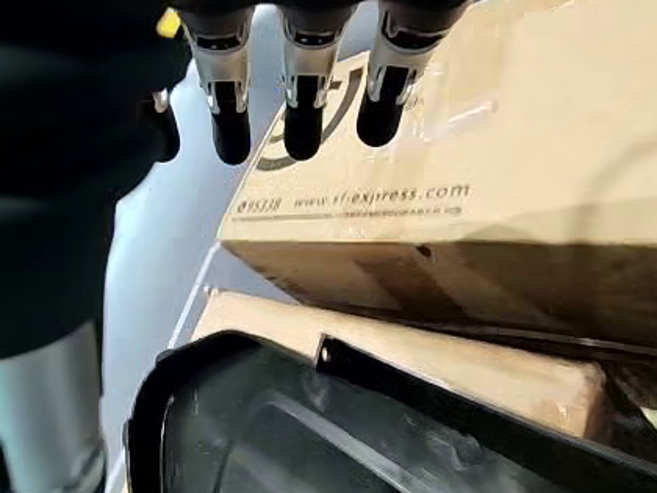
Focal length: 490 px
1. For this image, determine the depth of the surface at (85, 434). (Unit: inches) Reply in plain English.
Judging by eye, the surface at (85, 434) is 2.7 in from the camera.
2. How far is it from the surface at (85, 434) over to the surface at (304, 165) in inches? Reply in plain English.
A string stretched from the surface at (85, 434) to the surface at (304, 165) would measure 7.7 in.
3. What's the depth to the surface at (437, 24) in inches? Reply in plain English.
The surface at (437, 24) appears at a camera distance of 4.0 in.
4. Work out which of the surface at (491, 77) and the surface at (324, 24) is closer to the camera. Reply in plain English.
Weighing the surface at (491, 77) against the surface at (324, 24) for camera distance, the nearer is the surface at (324, 24).
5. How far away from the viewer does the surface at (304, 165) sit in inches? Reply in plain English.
The surface at (304, 165) lies at roughly 9.9 in from the camera.
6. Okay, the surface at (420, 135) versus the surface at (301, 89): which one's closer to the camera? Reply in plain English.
When the surface at (420, 135) and the surface at (301, 89) are compared by distance to the camera, the closer is the surface at (301, 89).
